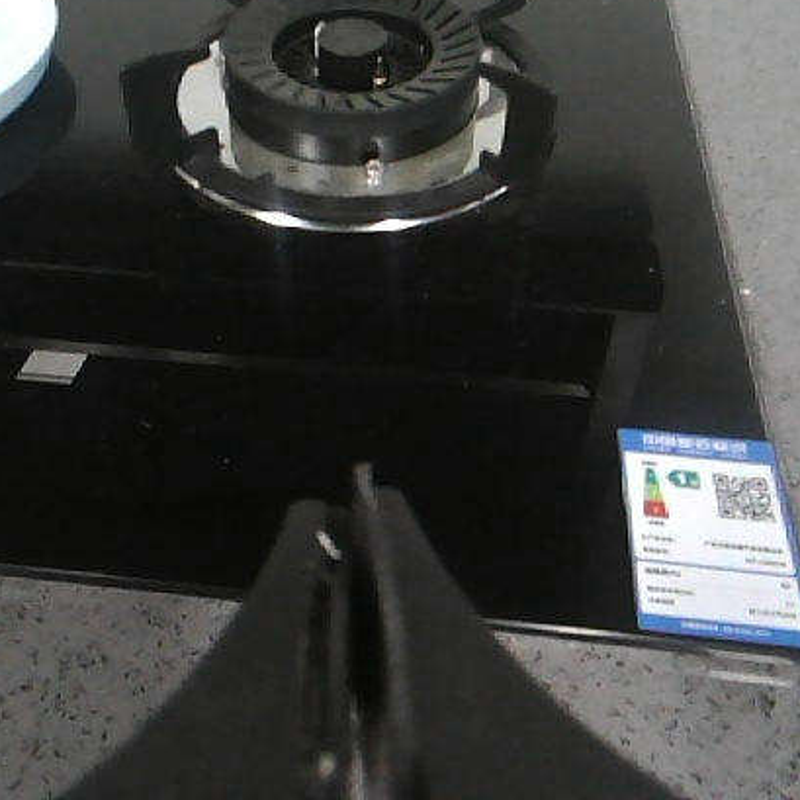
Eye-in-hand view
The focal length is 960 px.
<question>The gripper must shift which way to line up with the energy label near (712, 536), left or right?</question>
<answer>right</answer>
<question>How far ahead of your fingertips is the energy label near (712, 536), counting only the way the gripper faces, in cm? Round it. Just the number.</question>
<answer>13</answer>
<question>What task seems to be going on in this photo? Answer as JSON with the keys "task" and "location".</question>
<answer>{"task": "a gripper is being held or moved over a kitchen appliance", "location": "at a speckled grey countertop"}</answer>
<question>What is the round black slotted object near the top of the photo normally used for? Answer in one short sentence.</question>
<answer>It is a gas burner, used to produce a flame for heating cookware.</answer>
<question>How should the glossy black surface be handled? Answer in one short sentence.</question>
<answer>Avoid striking or scraping it with the gripper, since a glossy surface can scratch or crack.</answer>
